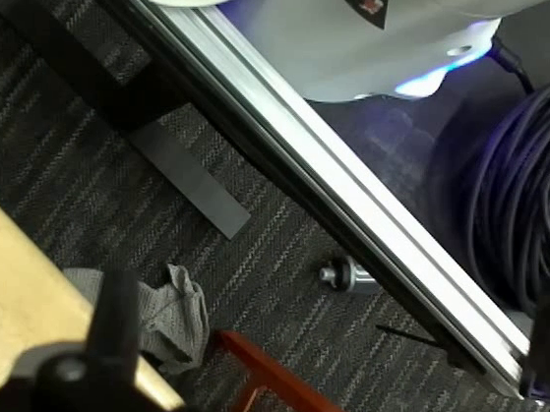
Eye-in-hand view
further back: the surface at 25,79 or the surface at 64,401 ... surface at 25,79
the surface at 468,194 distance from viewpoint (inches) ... 18
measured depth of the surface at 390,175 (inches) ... 18
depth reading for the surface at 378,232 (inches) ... 17
